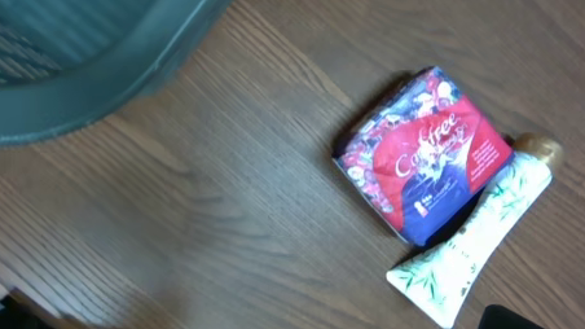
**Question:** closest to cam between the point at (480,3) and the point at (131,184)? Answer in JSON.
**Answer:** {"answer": "point at (131,184)"}

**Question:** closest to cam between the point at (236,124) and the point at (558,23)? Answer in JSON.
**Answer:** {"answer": "point at (236,124)"}

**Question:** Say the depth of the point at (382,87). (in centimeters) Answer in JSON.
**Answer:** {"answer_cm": 44.7}

